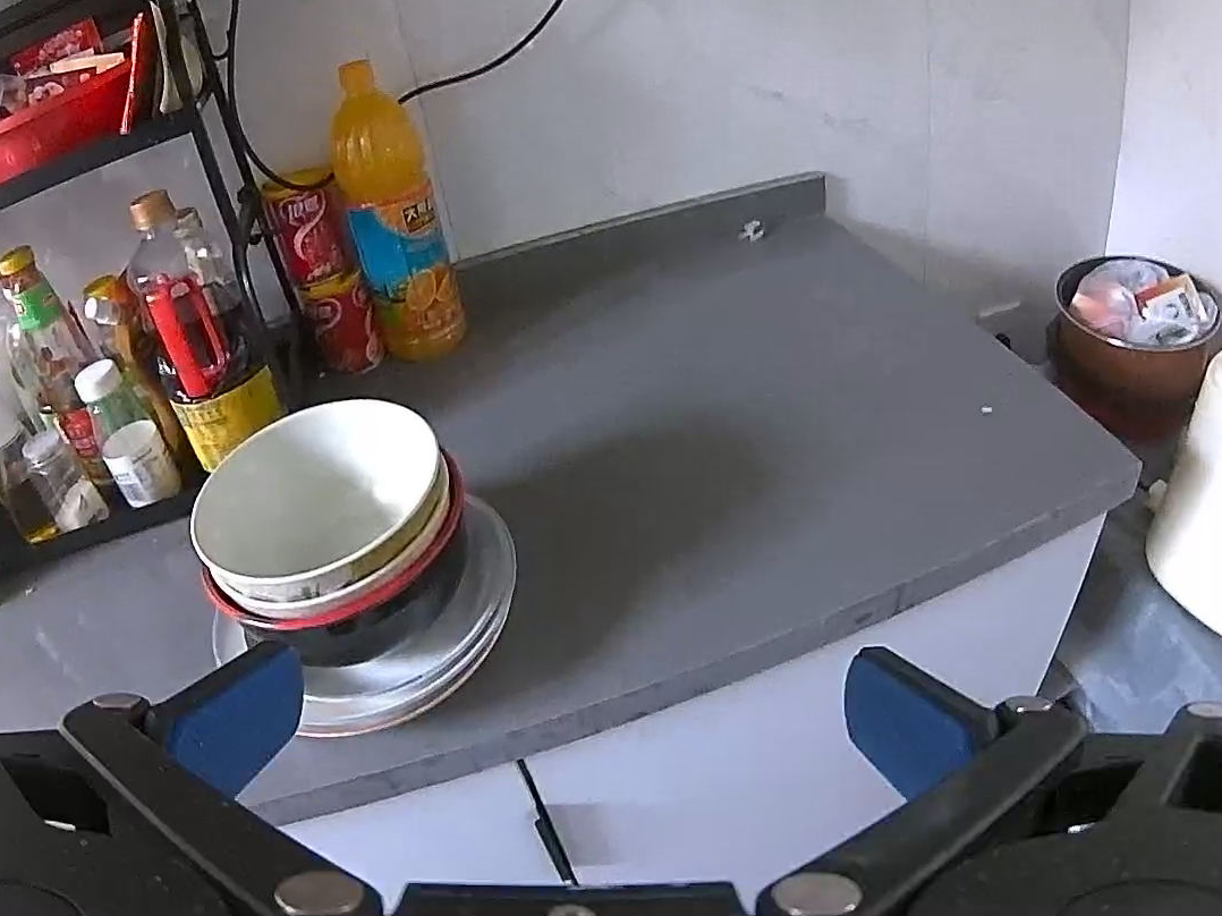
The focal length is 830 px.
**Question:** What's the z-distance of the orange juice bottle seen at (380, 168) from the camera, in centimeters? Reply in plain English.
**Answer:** In camera coordinates, the orange juice bottle seen at (380, 168) has a depth of 69.2 cm.

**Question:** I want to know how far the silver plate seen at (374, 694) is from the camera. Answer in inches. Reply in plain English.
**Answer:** The silver plate seen at (374, 694) has a depth from the camera of 17.8 in.

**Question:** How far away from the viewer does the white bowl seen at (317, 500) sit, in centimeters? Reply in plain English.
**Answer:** The white bowl seen at (317, 500) lies at roughly 53.8 cm from the camera.

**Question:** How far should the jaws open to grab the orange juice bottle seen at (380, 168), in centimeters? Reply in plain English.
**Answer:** The real-world width of the orange juice bottle seen at (380, 168) is close to 8.0 cm.

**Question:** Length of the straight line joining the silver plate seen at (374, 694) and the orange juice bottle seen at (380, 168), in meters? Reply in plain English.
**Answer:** The 3D distance between the silver plate seen at (374, 694) and the orange juice bottle seen at (380, 168) comes to 0.460 m.

